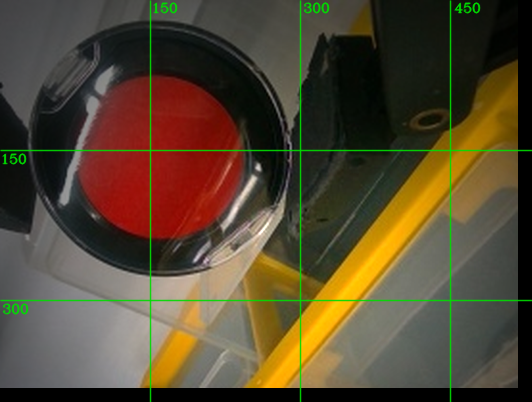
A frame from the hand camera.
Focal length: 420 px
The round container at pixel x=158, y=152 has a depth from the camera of 8.5 centimetres.
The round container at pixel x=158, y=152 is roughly 5.3 centimetres across.
